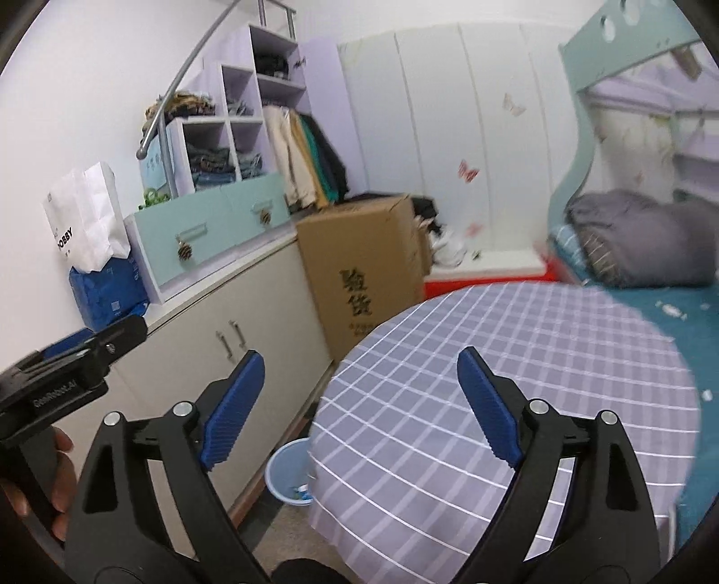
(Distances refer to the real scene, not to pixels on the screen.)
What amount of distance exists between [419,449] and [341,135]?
1.658m

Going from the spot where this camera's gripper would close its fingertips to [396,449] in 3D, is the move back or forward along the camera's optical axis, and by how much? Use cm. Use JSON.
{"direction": "forward", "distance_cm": 13.2}

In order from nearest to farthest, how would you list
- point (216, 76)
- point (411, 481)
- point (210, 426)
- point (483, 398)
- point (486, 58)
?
point (210, 426)
point (483, 398)
point (411, 481)
point (216, 76)
point (486, 58)

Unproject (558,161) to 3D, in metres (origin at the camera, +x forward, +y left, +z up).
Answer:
(1.222, -1.166, 0.676)

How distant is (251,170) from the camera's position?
1118 mm

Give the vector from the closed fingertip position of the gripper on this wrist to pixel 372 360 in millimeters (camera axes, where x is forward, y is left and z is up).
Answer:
(294, -18, -95)

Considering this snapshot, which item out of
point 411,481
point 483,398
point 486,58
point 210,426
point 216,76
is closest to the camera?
point 210,426

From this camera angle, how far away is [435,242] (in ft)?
4.817

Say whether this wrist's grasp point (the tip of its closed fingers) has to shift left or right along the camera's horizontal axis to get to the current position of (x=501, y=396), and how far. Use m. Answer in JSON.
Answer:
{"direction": "right", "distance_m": 0.045}

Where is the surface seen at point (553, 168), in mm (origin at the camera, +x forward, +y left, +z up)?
(1253, -1135, 636)

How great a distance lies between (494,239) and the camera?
1.567m

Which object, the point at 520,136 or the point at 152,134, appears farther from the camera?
the point at 520,136

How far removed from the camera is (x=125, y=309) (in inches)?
24.10

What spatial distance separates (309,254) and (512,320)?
0.907 metres

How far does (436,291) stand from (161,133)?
146.5 centimetres

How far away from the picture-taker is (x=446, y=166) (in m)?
1.490

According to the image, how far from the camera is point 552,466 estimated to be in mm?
44

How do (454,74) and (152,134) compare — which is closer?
(152,134)

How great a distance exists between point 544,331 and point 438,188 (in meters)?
1.346

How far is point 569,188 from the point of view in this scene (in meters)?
1.238

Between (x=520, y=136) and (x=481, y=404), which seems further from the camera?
(x=520, y=136)

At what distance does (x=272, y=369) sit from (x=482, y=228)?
4.573 ft

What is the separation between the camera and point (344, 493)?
0.716 feet

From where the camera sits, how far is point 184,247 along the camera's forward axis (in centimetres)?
74.8

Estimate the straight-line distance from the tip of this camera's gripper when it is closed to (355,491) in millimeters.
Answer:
201

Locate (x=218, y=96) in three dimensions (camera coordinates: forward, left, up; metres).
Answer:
(0.880, 0.603, 0.764)

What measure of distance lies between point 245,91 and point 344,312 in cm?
121.4
